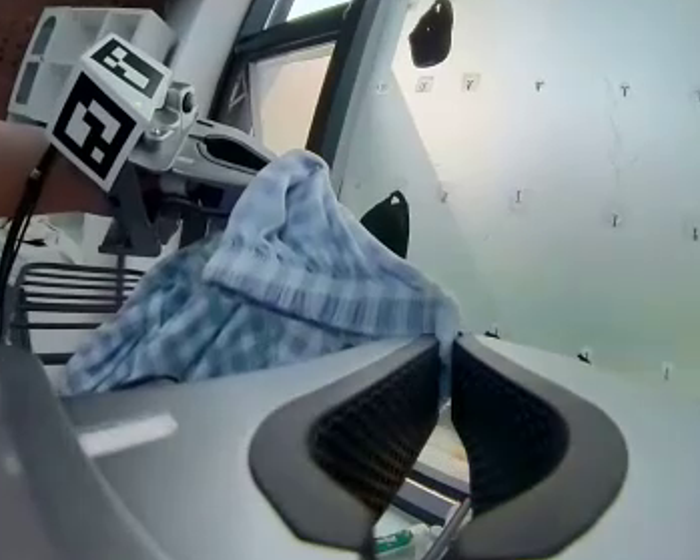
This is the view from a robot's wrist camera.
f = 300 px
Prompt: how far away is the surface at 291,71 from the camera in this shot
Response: 123.6 centimetres.

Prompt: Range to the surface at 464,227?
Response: 70.4 centimetres.

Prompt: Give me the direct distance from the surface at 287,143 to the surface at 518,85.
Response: 97.0 centimetres.

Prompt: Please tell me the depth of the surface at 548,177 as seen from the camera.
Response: 54.7 centimetres.

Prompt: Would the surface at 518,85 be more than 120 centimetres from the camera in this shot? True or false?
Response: False.

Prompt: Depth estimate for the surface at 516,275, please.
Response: 63.0 centimetres.

